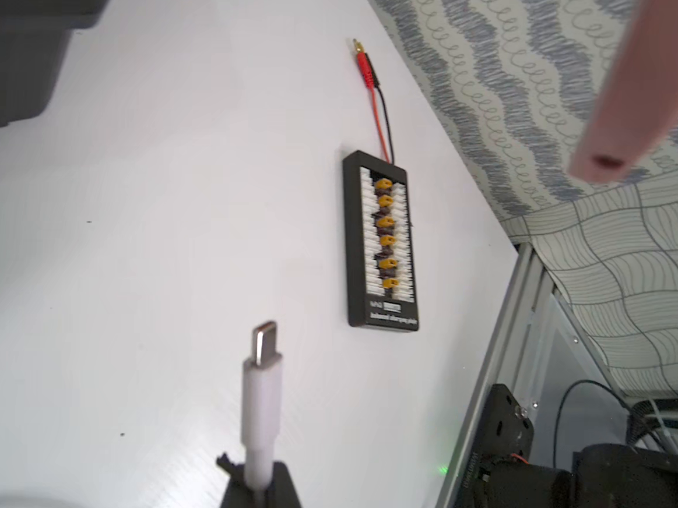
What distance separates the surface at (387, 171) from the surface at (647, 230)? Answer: 31.6 cm.
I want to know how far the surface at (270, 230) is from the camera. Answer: 27.7 cm.
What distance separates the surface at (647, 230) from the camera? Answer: 49.6 cm.
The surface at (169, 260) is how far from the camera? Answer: 21.8 cm.
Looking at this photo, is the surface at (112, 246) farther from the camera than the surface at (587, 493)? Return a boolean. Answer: False
